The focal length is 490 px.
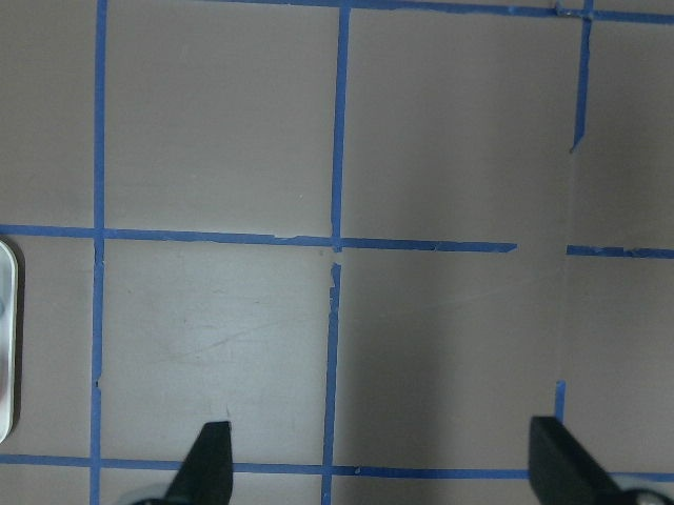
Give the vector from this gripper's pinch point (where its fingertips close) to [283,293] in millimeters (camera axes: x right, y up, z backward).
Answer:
(-70, 18, -341)

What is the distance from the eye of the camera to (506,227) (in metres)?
0.501

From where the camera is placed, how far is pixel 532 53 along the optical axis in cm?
49.1

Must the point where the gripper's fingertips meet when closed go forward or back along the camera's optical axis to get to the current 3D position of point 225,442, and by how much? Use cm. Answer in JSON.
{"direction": "back", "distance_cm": 2.2}

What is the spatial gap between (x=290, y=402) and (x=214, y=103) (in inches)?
12.38

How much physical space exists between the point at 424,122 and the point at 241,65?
0.192m

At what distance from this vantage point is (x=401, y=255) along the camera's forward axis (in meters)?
0.501

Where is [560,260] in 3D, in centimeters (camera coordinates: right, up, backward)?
(22.8, -0.6, -50.4)

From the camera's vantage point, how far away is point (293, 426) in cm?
50.9

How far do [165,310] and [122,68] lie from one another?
246 mm

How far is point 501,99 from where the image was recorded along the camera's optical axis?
494 mm

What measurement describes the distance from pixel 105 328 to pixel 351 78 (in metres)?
0.356

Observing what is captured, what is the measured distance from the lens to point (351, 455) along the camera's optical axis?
1.678 feet

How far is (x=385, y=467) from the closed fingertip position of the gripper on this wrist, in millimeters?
392

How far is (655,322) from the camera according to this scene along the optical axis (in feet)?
1.670

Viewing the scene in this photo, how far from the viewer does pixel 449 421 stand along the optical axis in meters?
0.511

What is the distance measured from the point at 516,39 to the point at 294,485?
512 mm

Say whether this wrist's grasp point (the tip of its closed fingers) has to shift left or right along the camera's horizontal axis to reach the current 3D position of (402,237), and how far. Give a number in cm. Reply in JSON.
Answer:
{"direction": "right", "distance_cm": 5.2}

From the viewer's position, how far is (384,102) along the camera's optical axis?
19.36 inches

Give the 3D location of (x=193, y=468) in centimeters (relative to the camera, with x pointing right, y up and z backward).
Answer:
(-3.6, -5.2, -11.8)

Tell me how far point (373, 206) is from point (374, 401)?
20.2 cm

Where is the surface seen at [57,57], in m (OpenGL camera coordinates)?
(-0.281, 0.196, -0.483)
